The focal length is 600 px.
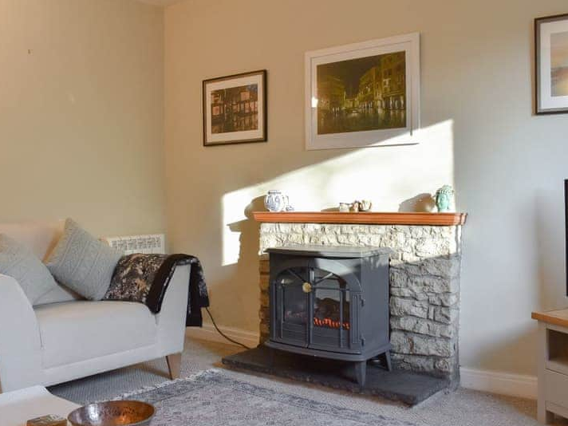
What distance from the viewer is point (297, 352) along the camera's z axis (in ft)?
11.0

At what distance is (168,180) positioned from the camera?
4842 mm

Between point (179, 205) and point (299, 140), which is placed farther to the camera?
point (179, 205)

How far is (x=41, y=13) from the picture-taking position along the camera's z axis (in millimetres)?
4040

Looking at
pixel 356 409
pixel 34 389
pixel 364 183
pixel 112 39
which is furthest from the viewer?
pixel 112 39

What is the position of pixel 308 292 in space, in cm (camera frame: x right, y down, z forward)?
(13, 44, 334)

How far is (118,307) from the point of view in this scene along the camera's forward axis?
320 cm

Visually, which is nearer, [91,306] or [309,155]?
[91,306]

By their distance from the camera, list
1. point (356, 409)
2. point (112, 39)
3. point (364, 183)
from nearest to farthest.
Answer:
point (356, 409), point (364, 183), point (112, 39)

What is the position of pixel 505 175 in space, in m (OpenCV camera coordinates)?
(1.18, -0.20, 3.22)

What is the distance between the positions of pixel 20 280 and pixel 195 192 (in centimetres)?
178

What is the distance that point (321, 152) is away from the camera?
3.91m

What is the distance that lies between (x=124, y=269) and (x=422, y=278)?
169 cm

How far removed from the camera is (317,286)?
130 inches

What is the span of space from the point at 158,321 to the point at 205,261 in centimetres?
126

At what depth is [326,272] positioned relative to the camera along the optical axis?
3.28m

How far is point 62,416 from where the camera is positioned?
1.79 meters

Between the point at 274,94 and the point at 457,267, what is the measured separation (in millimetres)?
1725

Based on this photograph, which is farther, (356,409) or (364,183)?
(364,183)

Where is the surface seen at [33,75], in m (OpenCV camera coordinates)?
(-1.65, -0.91, 3.99)

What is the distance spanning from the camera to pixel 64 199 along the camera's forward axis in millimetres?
4147

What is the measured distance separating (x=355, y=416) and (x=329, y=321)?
23.0 inches

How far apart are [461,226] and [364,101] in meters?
0.97
